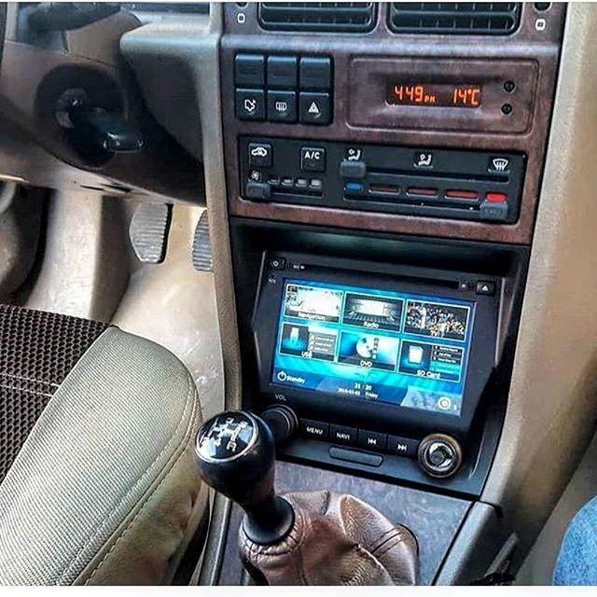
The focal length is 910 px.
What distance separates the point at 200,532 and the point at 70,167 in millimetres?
444

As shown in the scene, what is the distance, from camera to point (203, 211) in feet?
4.81

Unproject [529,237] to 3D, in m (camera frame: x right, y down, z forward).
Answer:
(0.22, -0.06, 0.86)

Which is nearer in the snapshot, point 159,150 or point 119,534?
point 119,534

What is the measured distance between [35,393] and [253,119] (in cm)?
34

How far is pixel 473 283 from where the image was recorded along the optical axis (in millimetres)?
943

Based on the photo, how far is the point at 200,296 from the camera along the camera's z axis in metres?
1.50

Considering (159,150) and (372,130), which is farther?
(159,150)

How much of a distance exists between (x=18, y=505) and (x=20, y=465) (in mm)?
40

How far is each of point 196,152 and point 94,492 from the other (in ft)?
1.50

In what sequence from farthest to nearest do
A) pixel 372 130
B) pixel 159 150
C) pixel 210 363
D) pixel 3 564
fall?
pixel 210 363 → pixel 159 150 → pixel 372 130 → pixel 3 564

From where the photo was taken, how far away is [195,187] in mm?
1189

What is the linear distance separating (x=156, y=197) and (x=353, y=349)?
0.43m

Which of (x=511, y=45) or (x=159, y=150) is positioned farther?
(x=159, y=150)

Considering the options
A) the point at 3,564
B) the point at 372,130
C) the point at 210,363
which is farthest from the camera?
the point at 210,363

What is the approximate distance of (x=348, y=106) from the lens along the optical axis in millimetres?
875

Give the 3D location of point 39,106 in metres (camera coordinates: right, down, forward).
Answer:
(-0.27, -0.20, 0.93)

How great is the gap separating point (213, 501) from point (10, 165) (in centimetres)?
47

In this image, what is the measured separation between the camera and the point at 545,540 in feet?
4.00

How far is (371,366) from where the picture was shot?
38.3 inches

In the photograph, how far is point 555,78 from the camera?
0.79 meters

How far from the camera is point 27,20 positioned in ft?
2.88

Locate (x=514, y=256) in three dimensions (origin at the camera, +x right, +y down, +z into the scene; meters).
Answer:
(0.21, -0.04, 0.88)
